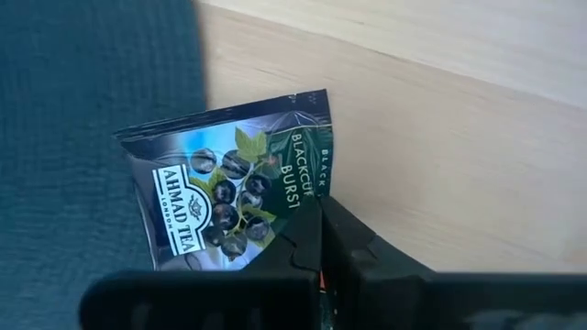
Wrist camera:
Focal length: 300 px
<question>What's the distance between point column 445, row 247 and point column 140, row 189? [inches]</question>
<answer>4.1</answer>
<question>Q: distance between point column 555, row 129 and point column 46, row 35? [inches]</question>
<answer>6.9</answer>
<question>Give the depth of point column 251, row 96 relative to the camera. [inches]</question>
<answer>4.0</answer>
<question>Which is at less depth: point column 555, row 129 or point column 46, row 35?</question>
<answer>point column 555, row 129</answer>
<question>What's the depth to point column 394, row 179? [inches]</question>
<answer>3.7</answer>
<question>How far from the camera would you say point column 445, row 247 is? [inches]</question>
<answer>3.7</answer>
